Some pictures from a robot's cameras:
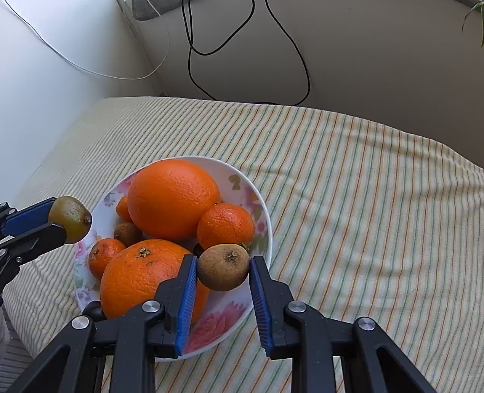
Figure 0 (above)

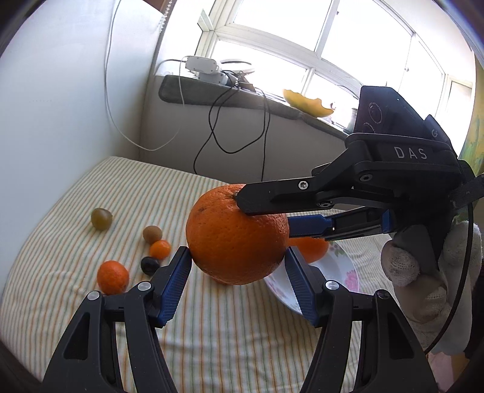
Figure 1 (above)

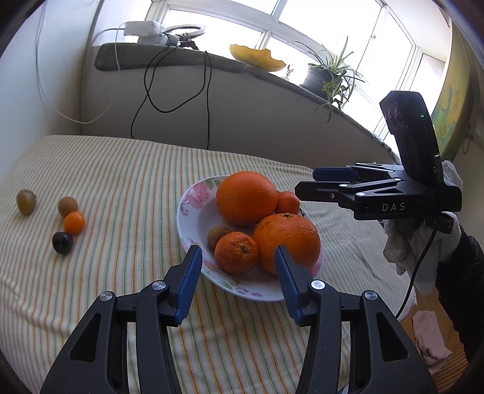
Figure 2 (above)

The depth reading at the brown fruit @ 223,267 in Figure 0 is 109 mm.
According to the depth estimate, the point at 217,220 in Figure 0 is 143 mm from the camera.
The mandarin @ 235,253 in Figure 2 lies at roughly 152 mm from the camera.
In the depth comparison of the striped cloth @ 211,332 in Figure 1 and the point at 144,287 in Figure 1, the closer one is the point at 144,287 in Figure 1.
